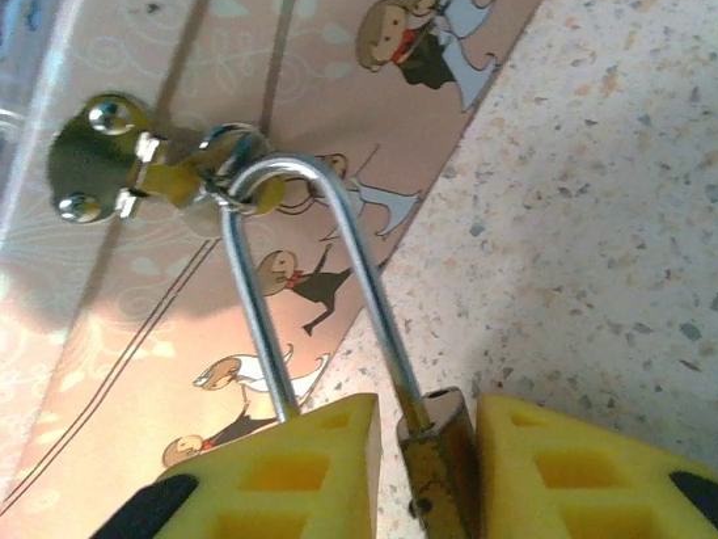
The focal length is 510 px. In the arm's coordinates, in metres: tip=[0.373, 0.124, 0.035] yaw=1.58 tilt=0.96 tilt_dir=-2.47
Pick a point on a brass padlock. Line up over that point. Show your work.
Brass padlock: pixel (443, 474)
Spot straight below the gripper: (428, 420)
Offset right in the image ≈ 0.007 m
Offset up in the image ≈ -0.008 m
Image right, in the arm's axes = (cos(yaw), sin(yaw)) = (cos(1.58), sin(1.58)) = (-0.009, 1.000)
Image up, in the arm's axes = (-sin(yaw), cos(yaw)) = (-1.000, -0.009)
Move = offset right × image right + offset up × image up = 0.007 × (-0.009, 1.000) + (-0.008) × (-1.000, -0.009) = (0.008, 0.007) m
New position = tip + move = (0.373, 0.124) + (0.008, 0.007) = (0.381, 0.131) m
Distance to move = √(0.008² + 0.007²) = 0.011 m
Lined up before the move (within 0.02 m)? 0.011 < 0.02, so yes
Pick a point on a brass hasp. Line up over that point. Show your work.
Brass hasp: pixel (118, 159)
Spot straight below the gripper: (428, 420)
Offset right in the image ≈ -0.022 m
Offset up in the image ≈ 0.041 m
Image right, in the arm's axes = (cos(yaw), sin(yaw)) = (cos(1.58), sin(1.58)) = (-0.009, 1.000)
Image up, in the arm's axes = (-sin(yaw), cos(yaw)) = (-1.000, -0.009)
Move = offset right × image right + offset up × image up = -0.022 × (-0.009, 1.000) + 0.041 × (-1.000, -0.009) = (-0.041, -0.022) m
New position = tip + move = (0.373, 0.124) + (-0.041, -0.022) = (0.332, 0.102) m
Distance to move = √((-0.041)² + (-0.022)²) = 0.047 m
Lined up before the move (within 0.02 m)? 0.047 ≥ 0.02, so no
